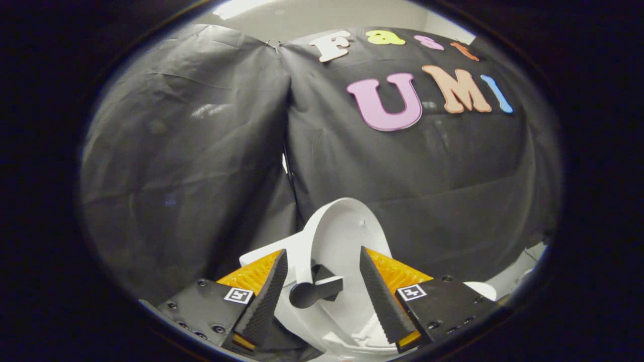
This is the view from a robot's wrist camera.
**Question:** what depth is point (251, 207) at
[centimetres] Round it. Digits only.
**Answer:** 47

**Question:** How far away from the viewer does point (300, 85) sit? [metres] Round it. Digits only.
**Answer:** 0.66

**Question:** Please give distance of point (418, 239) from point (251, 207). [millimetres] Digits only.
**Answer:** 647

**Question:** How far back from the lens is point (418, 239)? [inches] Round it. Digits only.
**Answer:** 23

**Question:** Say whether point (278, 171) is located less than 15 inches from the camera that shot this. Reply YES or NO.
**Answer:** NO.

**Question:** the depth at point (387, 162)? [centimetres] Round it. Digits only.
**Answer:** 59

